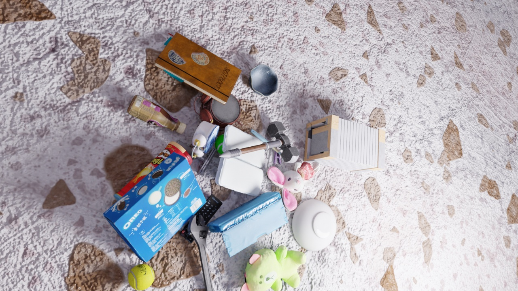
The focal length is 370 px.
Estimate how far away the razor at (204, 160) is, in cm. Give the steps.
Edge pixels: (178, 140), (202, 174)
Actual span parallel to the image plane ≈ 12.5 cm
Span in the image = √((202 − 178)² + (174 − 140)²) = 42 px
Distance = focal length × actual span ÷ span in the image = 370 × 12.5 ÷ 42 = 110.1 cm
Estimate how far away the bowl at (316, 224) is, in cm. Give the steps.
Edge pixels: (314, 199), (314, 251)
Actual span parallel to the image plane ≈ 17.8 cm
Span in the image = 251 − 199 = 52 px
Distance = focal length × actual span ÷ span in the image = 370 × 17.8 ÷ 52 = 126.7 cm
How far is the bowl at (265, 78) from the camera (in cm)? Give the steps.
Edge pixels: (263, 64), (264, 96)
Actual span parallel to the image plane ≈ 10.8 cm
Span in the image = √((264 − 263)² + (96 − 64)²) = 32 px
Distance = focal length × actual span ÷ span in the image = 370 × 10.8 ÷ 32 = 124.9 cm
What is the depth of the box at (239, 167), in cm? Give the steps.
Edge pixels: (247, 133), (236, 191)
Actual span parallel to the image plane ≈ 18.2 cm
Span in the image = √((247 − 236)² + (191 − 133)²) = 59 px
Distance = focal length × actual span ÷ span in the image = 370 × 18.2 ÷ 59 = 114.1 cm
